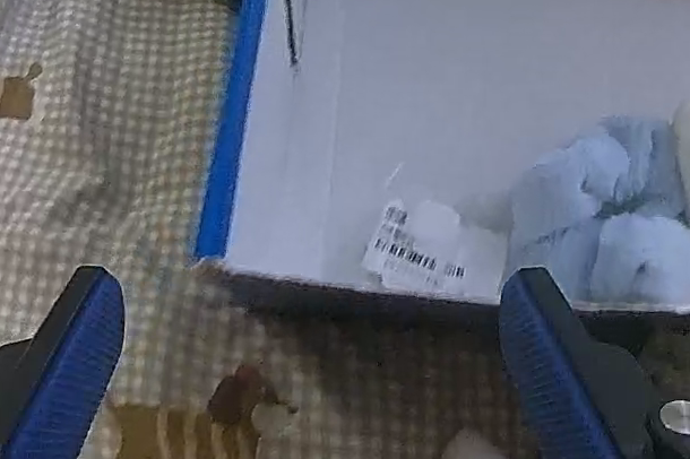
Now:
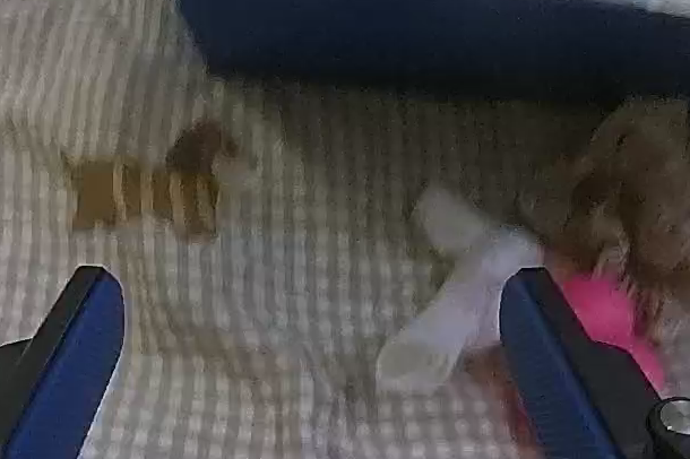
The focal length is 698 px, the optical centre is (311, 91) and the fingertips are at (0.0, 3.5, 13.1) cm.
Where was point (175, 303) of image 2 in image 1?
out of view
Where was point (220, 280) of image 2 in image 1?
out of view
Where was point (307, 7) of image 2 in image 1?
[348, 304]
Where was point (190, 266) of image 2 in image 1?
out of view
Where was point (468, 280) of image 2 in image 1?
out of view
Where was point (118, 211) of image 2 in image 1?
[162, 458]
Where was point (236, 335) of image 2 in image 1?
out of view
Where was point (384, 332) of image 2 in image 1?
out of view
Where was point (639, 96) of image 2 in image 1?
[668, 331]
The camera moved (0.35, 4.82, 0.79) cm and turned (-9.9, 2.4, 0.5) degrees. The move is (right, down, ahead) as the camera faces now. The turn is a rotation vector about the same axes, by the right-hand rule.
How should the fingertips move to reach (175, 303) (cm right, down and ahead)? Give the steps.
Same point in image 1: out of view, so can't triangulate
Depth by eye ~ 20.3 cm
Right of the camera ~ -4.1 cm
Down from the camera ~ 6.5 cm
From the fingertips = (right, down, depth) - fingertips = (-4.1, 6.5, 20.3) - (0.0, 3.5, 13.1) = (-4.1, 3.0, 7.2) cm
Would the fingertips close on that exact spot? no
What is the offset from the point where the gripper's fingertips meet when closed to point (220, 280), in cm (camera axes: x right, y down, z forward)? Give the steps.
Same point in image 1: out of view, so can't triangulate
Depth by eye ~ 20.7 cm
Right of the camera ~ -2.8 cm
Down from the camera ~ 5.8 cm
From the fingertips = (right, down, depth) - fingertips = (-2.8, 5.8, 20.7) - (0.0, 3.5, 13.1) = (-2.8, 2.3, 7.6) cm
Would the fingertips close on that exact spot? no
